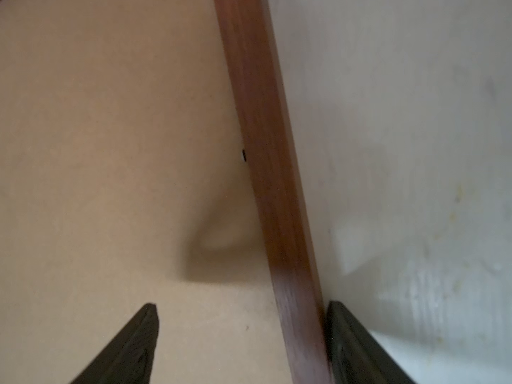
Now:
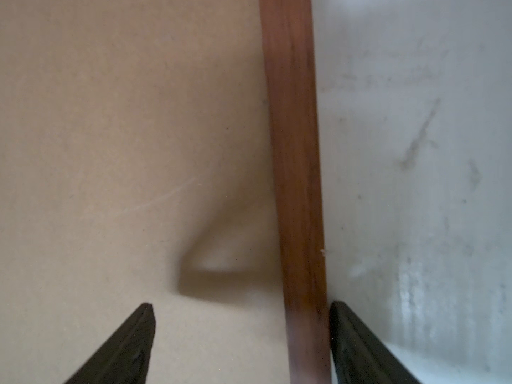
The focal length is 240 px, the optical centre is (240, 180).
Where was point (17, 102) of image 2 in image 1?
[130, 214]
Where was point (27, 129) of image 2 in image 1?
[141, 241]
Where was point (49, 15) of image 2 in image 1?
[174, 135]
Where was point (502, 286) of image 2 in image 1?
out of view
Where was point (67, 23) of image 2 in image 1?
[196, 145]
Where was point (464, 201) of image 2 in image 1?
out of view
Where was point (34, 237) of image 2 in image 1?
hidden
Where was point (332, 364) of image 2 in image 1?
moved
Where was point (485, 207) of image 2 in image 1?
out of view
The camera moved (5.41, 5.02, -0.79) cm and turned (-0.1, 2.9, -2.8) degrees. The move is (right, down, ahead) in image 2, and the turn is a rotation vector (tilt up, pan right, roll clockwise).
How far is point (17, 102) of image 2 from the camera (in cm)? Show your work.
Same point in image 1: (130, 214)
Lens distortion: small
Corrected for the turn = (130, 214) rotated by (0.1, -2.9, 2.8) degrees = (113, 209)
Disparity in y = 209 − 102 = 107 px
Pixels from centre = 209 − 180 = 29 px
Depth = (focal length × move down − pixels from centre × move ahead) ÷ disparity = (240 × 5.02 − 29 × (-0.79)) ÷ 107 = (1204.8 − (-22.91)) ÷ 107 = 1227.71 ÷ 107 = 11.5 cm
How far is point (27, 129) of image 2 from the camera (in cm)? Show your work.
Same point in image 1: (141, 241)
Lens distortion: small
Corrected for the turn = (141, 241) rotated by (0.1, -2.9, 2.8) degrees = (124, 237)
Disparity in y = 237 − 129 = 108 px
Pixels from centre = 237 − 180 = 57 px
Depth = (focal length × move down − pixels from centre × move ahead) ÷ disparity = (240 × 5.02 − 57 × (-0.79)) ÷ 108 = (1204.8 − (-45.03)) ÷ 108 = 1249.83 ÷ 108 = 11.6 cm
